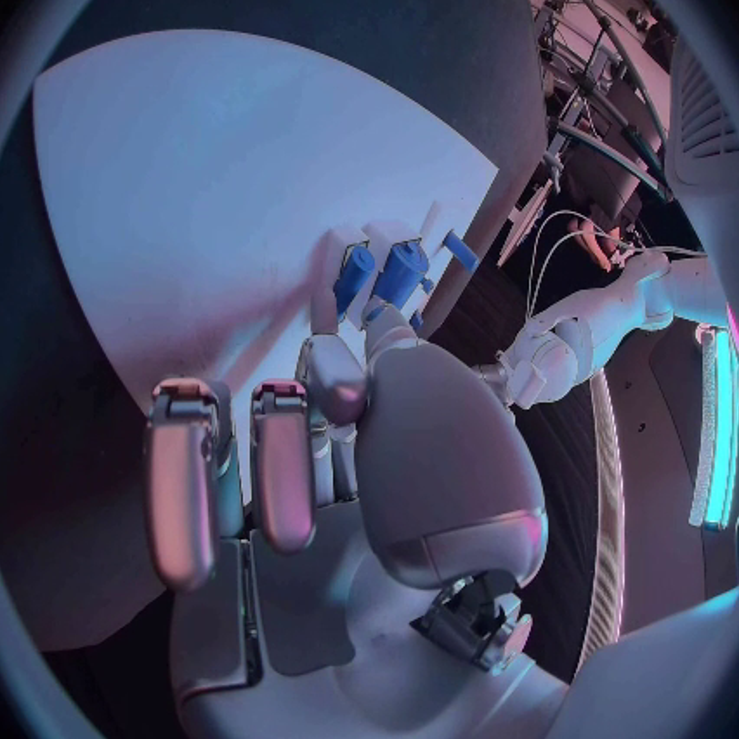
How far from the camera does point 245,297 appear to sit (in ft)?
0.33

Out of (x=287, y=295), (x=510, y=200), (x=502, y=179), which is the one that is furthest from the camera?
(x=510, y=200)

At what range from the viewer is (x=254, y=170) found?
6.6cm

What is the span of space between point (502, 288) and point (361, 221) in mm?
2342

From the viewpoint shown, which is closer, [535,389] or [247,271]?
[247,271]

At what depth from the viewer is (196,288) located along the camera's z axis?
75mm

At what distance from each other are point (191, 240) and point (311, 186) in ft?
0.17

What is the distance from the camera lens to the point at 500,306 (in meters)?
1.84

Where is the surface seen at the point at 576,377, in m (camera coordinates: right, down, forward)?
(0.319, 0.011, 0.277)

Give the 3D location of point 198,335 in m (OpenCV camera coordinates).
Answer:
(-0.077, -0.012, 0.088)

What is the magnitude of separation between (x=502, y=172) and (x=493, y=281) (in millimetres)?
2030

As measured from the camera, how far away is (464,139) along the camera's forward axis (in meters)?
0.15

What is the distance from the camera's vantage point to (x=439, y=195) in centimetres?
17.5

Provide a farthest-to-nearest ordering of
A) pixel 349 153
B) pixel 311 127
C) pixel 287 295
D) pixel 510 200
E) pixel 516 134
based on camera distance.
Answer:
pixel 510 200 → pixel 516 134 → pixel 287 295 → pixel 349 153 → pixel 311 127

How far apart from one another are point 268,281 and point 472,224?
33.3 centimetres

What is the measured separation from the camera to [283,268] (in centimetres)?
10.7

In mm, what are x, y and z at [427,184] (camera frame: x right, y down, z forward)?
(44, -112, 152)

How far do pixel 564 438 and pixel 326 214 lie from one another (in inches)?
80.58

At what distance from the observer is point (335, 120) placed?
0.07 meters

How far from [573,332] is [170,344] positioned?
1.468 feet

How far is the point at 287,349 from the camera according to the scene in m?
0.15

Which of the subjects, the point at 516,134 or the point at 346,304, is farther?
the point at 516,134

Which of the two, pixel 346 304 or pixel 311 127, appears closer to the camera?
pixel 311 127
